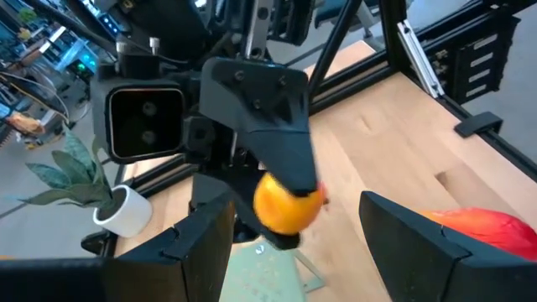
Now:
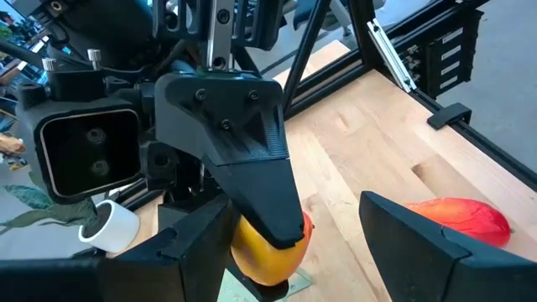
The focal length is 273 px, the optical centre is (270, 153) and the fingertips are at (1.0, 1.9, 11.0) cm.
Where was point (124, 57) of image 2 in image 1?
[175, 48]
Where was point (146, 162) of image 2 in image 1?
[187, 134]
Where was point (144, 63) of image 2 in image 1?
[190, 56]
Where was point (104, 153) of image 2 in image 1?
[153, 125]
